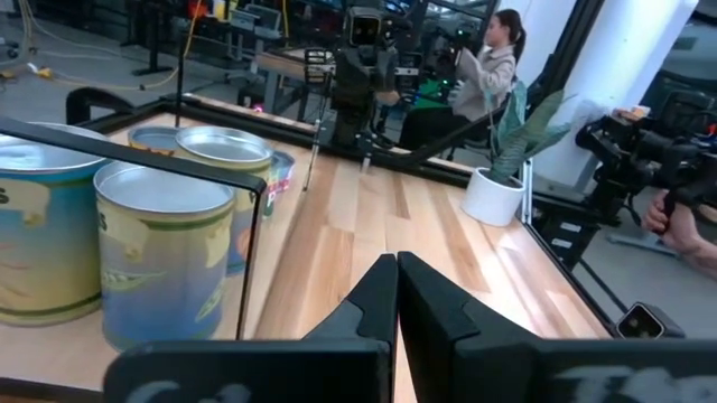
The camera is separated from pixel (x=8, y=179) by 0.167 m.
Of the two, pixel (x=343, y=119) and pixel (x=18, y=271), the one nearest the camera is pixel (x=18, y=271).
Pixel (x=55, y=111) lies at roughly 2.678 m from the camera.
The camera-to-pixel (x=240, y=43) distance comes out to 3.761 m.
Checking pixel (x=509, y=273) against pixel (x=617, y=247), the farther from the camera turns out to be pixel (x=617, y=247).
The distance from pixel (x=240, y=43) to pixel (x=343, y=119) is 3.614 m.
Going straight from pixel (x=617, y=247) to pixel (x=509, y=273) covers 3.499 m.
